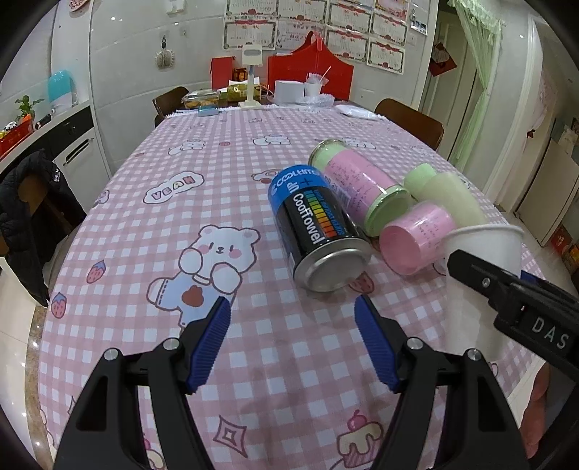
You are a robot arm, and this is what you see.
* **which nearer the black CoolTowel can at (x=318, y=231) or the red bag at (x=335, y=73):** The black CoolTowel can.
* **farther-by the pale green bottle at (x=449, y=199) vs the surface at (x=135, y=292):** 5.4 centimeters.
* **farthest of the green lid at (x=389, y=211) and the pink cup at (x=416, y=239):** The green lid.
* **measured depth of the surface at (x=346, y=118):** 63.4 centimeters.
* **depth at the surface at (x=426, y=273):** 21.5 centimeters.
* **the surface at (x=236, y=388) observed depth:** 12.8 centimeters.
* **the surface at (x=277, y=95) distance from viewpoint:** 75.4 centimeters.
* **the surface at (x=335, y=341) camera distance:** 16.1 centimeters.
